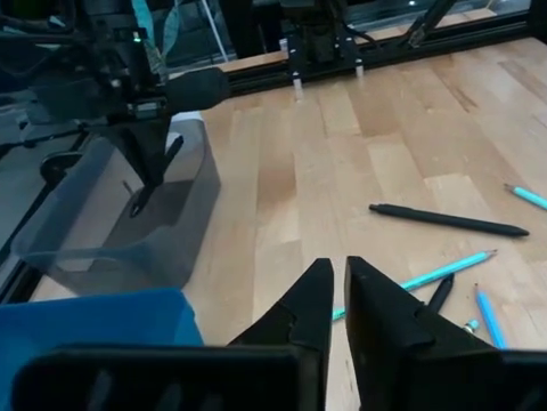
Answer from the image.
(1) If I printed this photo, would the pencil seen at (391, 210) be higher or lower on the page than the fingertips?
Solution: higher
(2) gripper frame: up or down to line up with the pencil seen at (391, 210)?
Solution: down
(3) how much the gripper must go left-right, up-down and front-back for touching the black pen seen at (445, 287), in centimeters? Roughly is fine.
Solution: 10 centimeters right; 11 centimeters down; 16 centimeters forward
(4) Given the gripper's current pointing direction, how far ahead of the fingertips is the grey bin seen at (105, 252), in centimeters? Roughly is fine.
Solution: 17 centimeters
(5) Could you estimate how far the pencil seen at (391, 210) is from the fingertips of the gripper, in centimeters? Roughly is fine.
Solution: 27 centimeters
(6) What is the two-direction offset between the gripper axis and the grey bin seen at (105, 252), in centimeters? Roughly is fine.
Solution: 17 centimeters left; 8 centimeters down
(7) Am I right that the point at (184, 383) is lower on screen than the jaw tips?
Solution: yes
